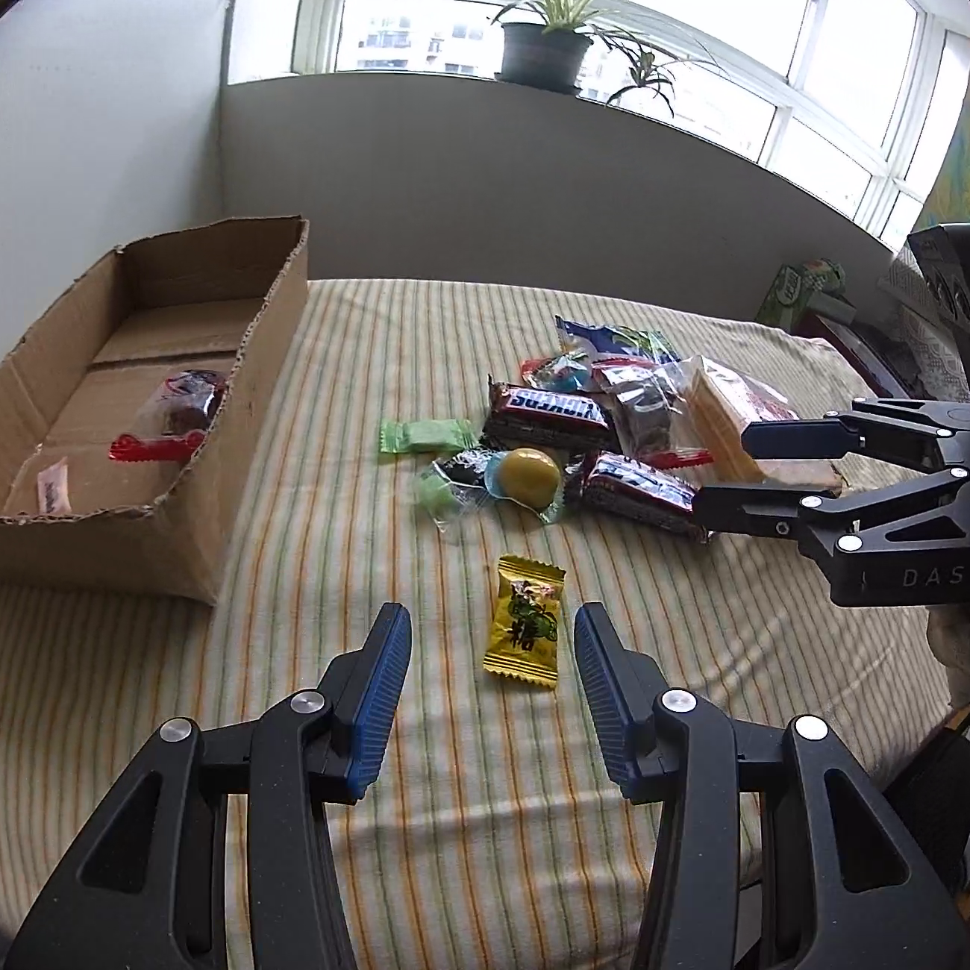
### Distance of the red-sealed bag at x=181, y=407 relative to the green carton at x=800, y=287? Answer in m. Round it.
1.05

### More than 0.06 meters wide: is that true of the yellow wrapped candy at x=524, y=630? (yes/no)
No.

